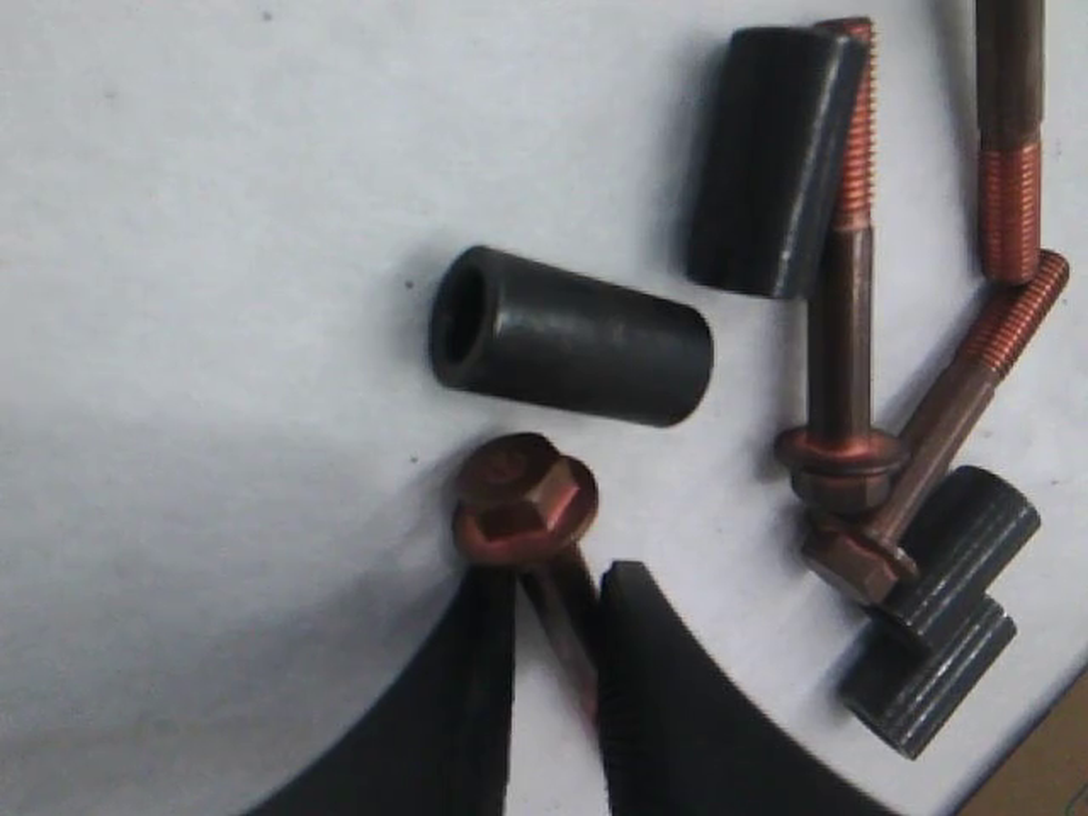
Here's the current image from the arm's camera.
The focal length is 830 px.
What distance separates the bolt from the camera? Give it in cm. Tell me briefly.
Approximately 10.6cm.
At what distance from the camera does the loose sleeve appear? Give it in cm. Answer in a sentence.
It's roughly 10.2cm from the lens.
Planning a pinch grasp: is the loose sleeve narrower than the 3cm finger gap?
yep
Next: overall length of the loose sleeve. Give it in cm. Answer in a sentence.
It's about 3.8cm long.
